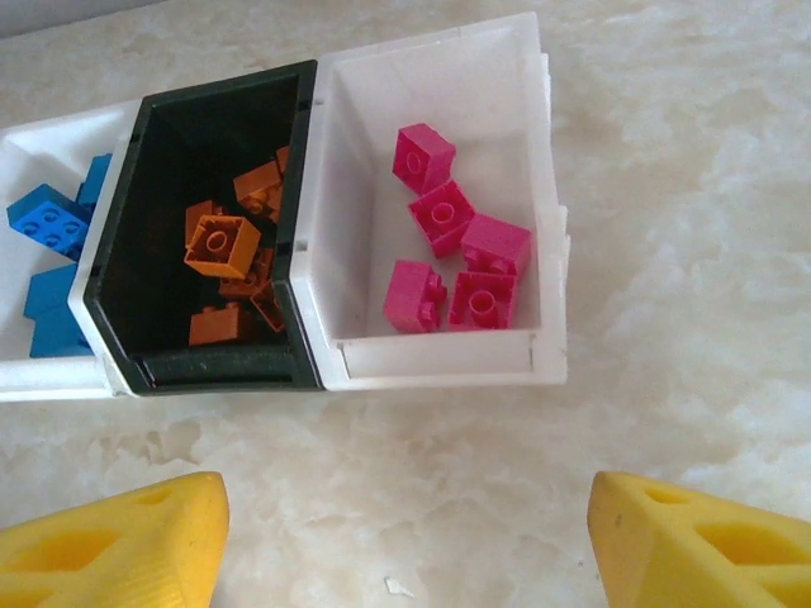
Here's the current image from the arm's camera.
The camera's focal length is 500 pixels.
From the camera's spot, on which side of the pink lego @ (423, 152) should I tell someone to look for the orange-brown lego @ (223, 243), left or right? left
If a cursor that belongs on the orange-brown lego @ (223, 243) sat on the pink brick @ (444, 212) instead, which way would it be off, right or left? right
